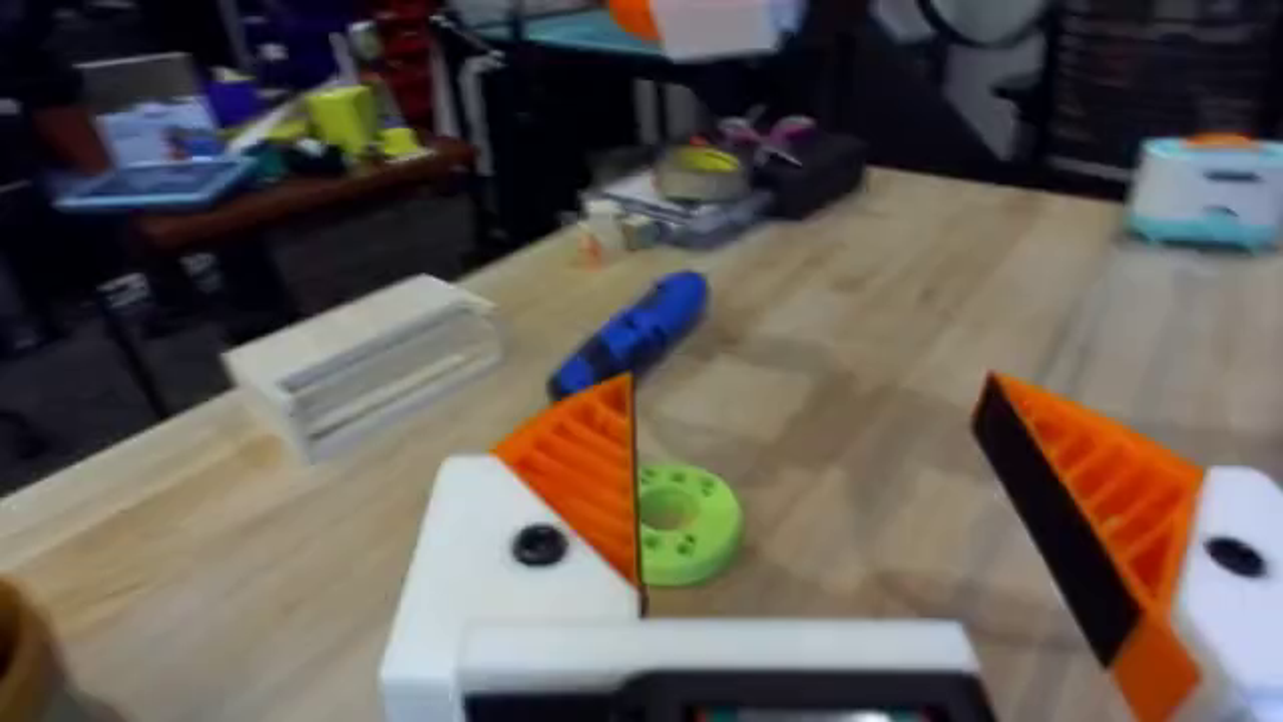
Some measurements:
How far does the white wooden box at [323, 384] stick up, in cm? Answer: 5.8 cm
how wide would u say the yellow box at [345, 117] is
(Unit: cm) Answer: 12.5 cm
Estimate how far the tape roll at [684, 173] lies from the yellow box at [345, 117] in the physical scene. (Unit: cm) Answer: 105.0 cm
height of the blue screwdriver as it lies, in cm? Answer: 4.5 cm
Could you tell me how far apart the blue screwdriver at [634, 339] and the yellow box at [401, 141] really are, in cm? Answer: 123.2 cm
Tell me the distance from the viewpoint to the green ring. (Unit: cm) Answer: 44.3 cm
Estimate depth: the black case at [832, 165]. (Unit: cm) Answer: 86.2 cm
